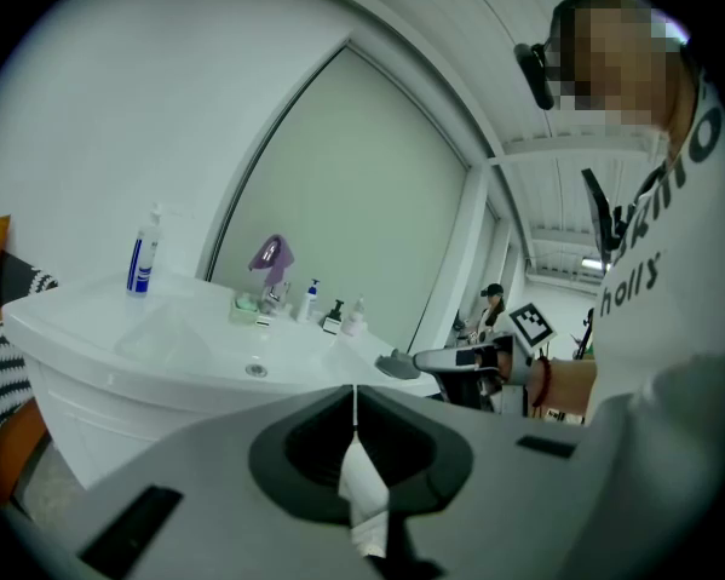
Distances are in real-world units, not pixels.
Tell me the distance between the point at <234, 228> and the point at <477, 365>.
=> 91.2 centimetres
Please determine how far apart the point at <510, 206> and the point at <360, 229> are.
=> 218.2 centimetres
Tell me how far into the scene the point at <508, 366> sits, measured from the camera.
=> 17.7 centimetres
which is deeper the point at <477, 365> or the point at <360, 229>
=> the point at <360, 229>
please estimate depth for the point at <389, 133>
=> 98.4 centimetres
